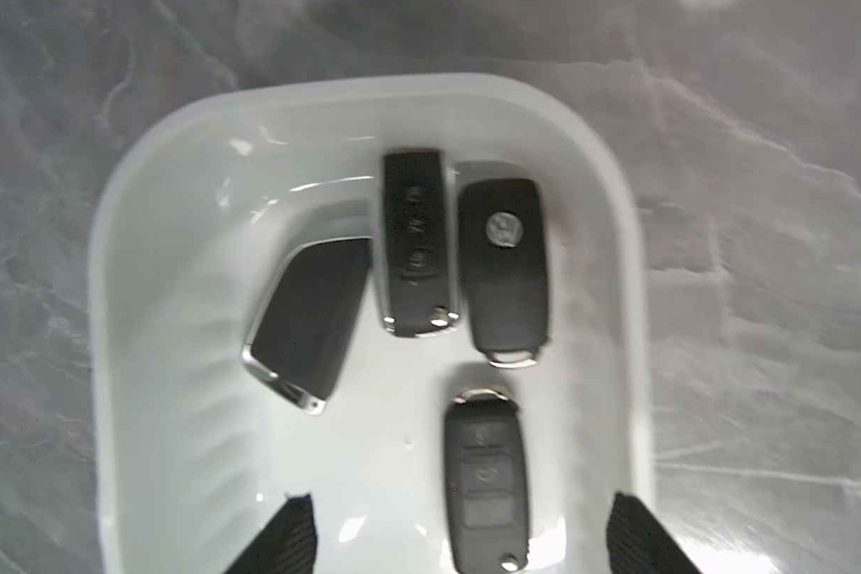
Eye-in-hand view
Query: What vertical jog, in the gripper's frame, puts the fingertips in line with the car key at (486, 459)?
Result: 2.5 inches down
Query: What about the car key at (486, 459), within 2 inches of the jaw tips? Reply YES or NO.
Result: NO
